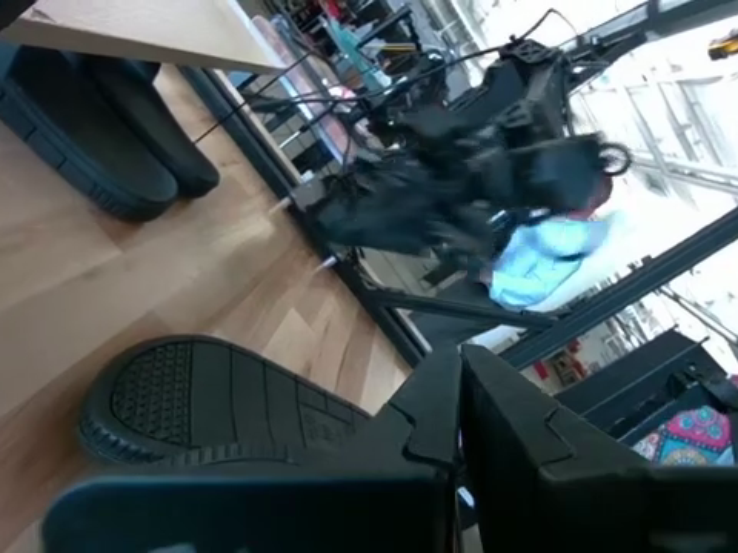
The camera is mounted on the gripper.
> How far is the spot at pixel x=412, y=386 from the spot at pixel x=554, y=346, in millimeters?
Roughly 740 mm in a straight line.
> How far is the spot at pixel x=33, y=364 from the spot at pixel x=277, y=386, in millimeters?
Roughly 133 mm in a straight line.
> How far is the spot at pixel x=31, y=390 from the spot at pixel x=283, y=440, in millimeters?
Roughly 129 mm in a straight line.
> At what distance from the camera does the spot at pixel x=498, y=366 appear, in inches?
Close to 3.5 in.
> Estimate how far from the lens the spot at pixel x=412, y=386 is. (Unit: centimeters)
8.0 cm from the camera.
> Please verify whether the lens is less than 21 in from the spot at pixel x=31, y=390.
yes
